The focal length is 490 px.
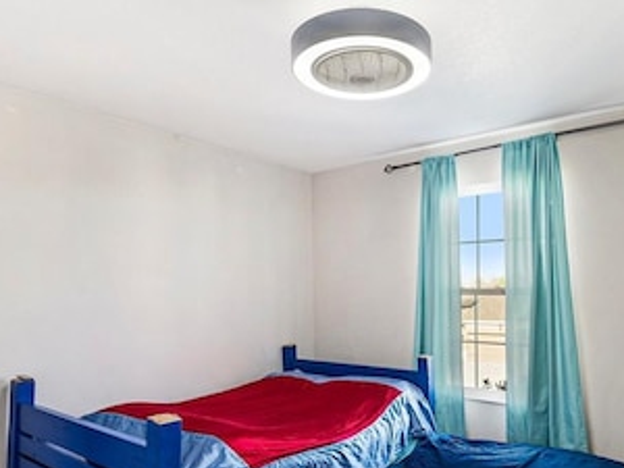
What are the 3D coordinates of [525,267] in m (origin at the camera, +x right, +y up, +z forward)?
(1.33, -0.22, 2.89)

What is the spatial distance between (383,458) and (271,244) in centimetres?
192

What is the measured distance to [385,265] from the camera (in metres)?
3.69

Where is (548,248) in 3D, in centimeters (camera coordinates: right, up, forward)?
(143, -10, 281)

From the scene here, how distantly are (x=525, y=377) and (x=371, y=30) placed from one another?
2.18 metres

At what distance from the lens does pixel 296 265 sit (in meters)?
4.06

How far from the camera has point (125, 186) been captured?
3059 mm

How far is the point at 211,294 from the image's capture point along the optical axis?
11.2 feet

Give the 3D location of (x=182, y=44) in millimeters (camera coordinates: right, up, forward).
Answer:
(-511, 748, 2236)

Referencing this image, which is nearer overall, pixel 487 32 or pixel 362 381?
pixel 487 32

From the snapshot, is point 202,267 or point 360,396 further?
point 202,267

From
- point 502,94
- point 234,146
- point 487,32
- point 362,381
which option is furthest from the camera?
point 234,146

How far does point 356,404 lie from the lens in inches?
107

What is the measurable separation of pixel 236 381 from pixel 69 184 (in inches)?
65.0

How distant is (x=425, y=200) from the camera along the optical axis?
11.2 ft

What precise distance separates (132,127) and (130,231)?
2.01 ft

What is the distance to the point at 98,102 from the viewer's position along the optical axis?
2903 millimetres

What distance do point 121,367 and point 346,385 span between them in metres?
1.33

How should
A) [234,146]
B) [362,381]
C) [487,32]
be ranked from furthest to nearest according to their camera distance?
[234,146] > [362,381] > [487,32]

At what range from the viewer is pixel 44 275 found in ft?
8.76

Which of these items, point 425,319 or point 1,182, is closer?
point 1,182

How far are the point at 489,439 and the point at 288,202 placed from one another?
236 centimetres

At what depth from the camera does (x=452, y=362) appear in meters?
3.16
